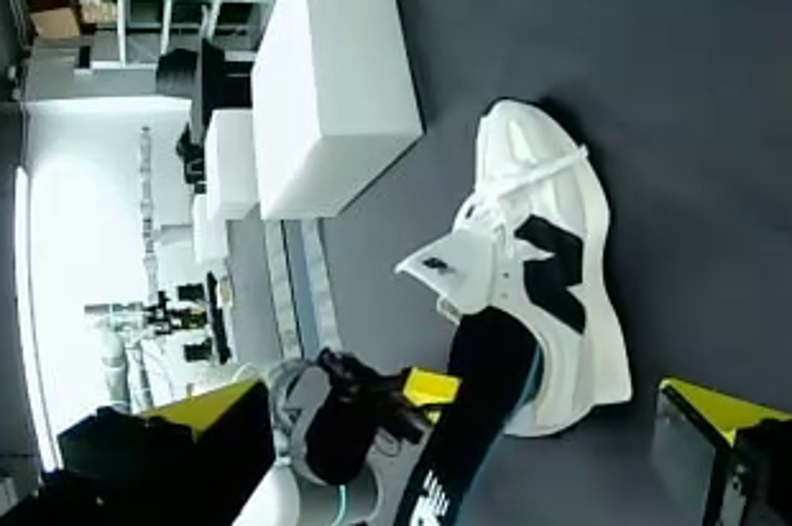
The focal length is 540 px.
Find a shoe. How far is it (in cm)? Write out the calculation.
Pixel: (519, 254)
Edges: (475, 185), (621, 401)
Apparent size = sqrt((621 - 475)**2 + (401 - 185)**2) = 261 px
Actual size ~ 21.3 cm
Depth = focal length * actual size / apparent size = 540 * 21.3 / 261 = 44.1 cm
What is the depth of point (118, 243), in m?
4.10
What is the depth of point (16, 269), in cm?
353.7
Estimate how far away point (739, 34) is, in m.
0.32
